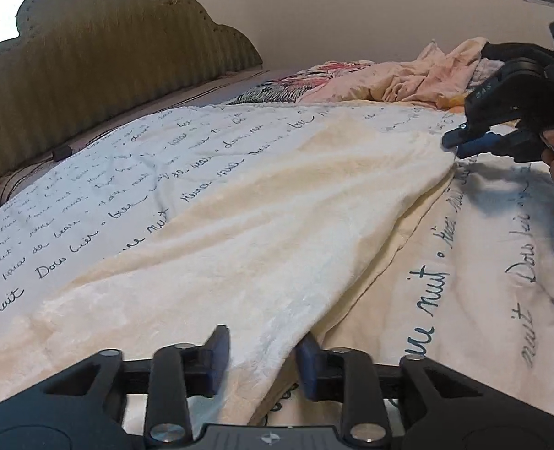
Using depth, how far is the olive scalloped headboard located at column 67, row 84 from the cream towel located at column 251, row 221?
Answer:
142.0 centimeters.
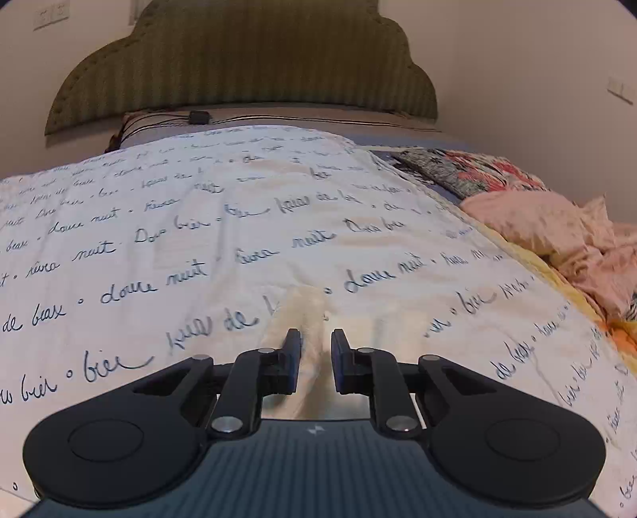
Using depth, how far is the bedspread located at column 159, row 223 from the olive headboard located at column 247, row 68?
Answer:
110.0 centimeters.
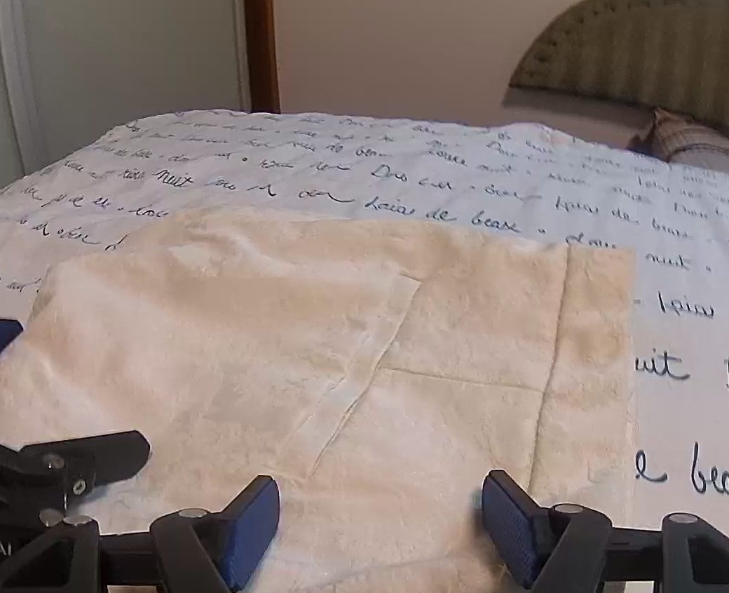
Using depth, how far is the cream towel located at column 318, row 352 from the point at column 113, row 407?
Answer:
8.5 centimeters.
